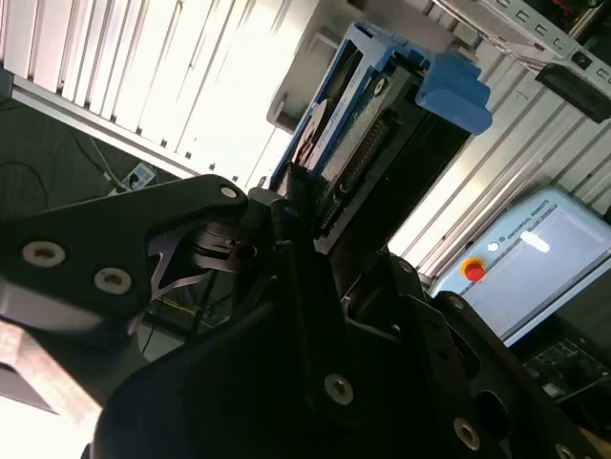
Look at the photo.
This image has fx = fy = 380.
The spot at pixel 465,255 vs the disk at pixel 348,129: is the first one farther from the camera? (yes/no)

Yes

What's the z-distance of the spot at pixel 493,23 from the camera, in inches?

Close to 14.7 in.

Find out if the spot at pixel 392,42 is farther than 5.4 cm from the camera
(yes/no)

Yes

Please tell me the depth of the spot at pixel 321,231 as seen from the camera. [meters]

About 0.124 m.

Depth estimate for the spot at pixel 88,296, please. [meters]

The depth is 0.064 m.

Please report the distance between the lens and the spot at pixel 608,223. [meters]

That's 0.620 m.

